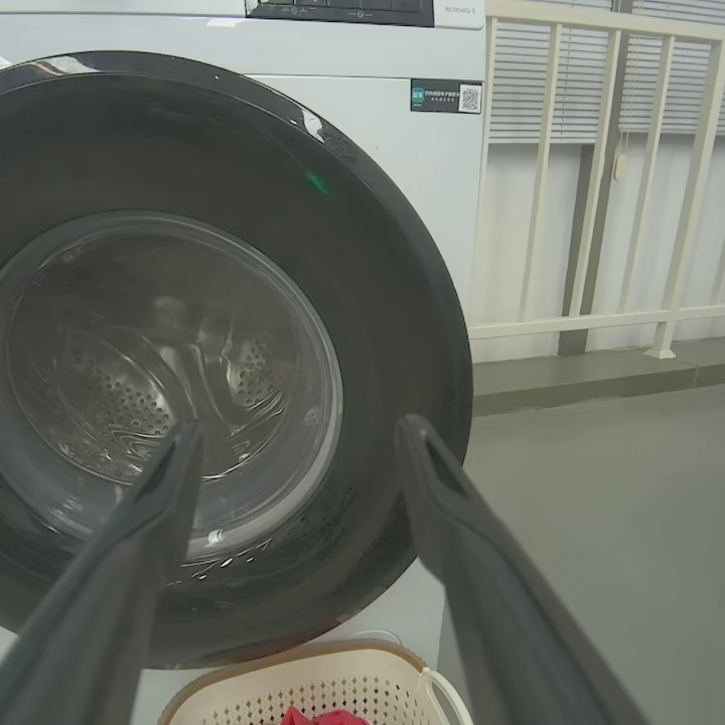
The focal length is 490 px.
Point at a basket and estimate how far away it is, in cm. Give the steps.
Pixel: (360, 676)
Edges: (190, 682), (449, 682)
Apparent size = 449 - 190 = 259 px
Real size ≈ 26.2 cm
Distance = focal length × real size / apparent size = 490 × 26.2 / 259 = 49.6 cm
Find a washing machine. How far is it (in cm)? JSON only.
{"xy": [92, 214], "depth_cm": 35.4}
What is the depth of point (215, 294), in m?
0.427
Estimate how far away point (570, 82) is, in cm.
134.6
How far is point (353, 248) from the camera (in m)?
0.340
